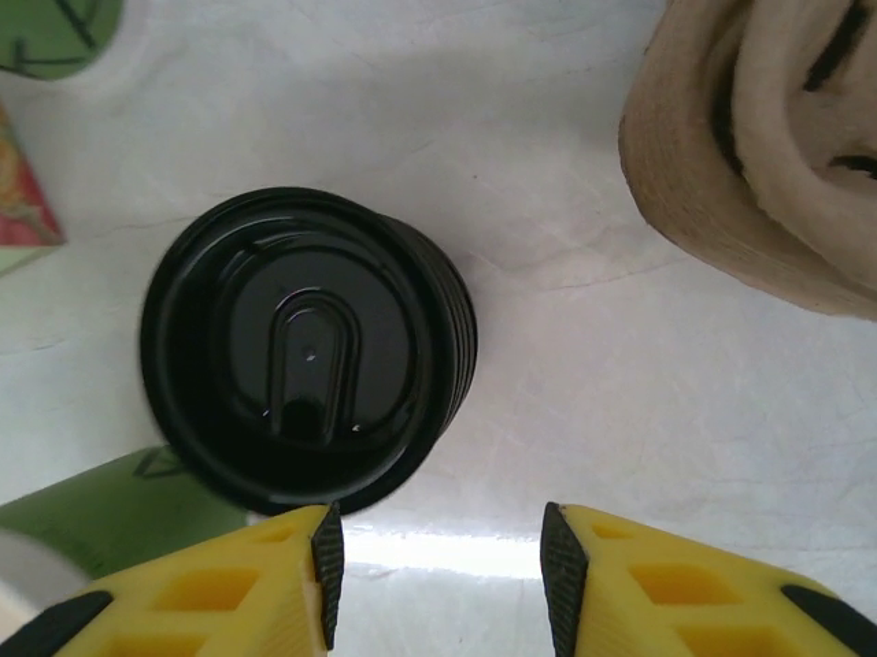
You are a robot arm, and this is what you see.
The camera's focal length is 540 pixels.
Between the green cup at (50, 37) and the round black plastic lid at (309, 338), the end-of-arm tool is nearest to the round black plastic lid.
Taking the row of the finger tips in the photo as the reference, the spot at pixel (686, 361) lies above it.
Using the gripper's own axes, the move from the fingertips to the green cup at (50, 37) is 12.6 cm to the left, 8.1 cm up and 12.8 cm forward.
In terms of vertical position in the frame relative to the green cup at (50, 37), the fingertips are further down.
